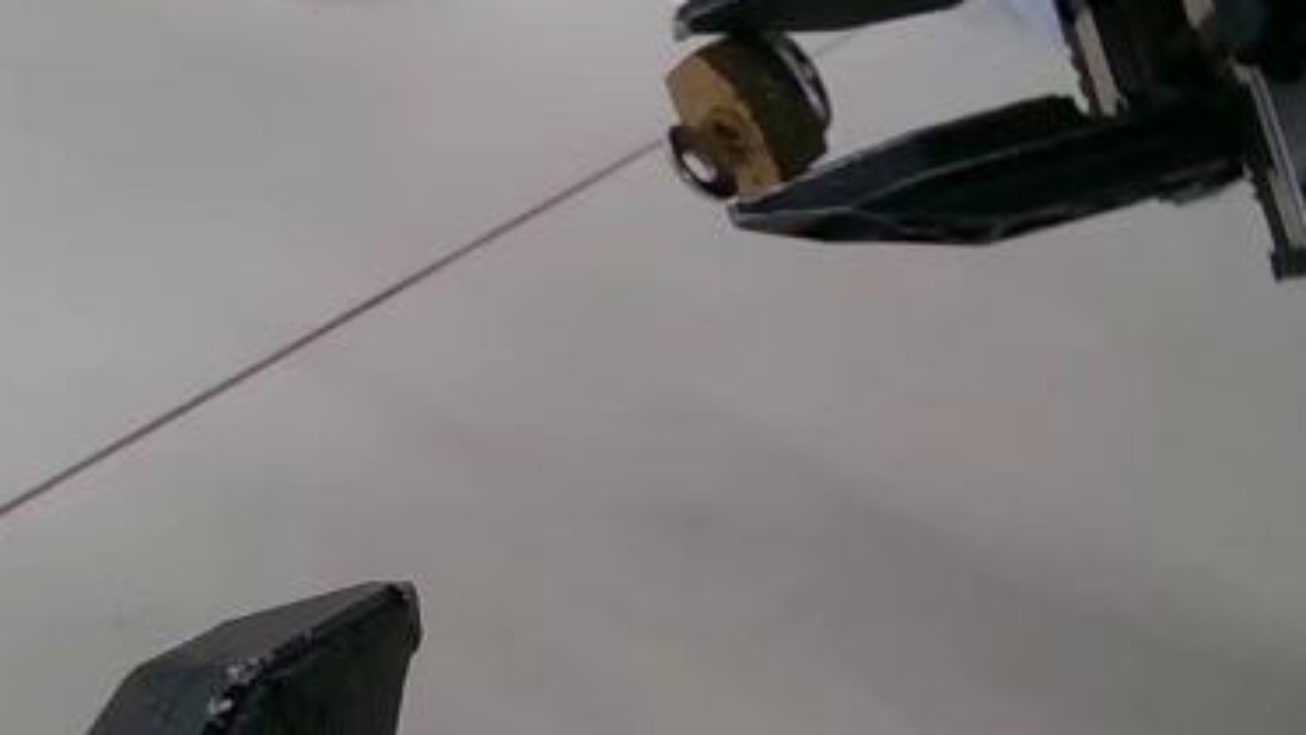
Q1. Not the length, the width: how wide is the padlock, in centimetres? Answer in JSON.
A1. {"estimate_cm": 2.6}

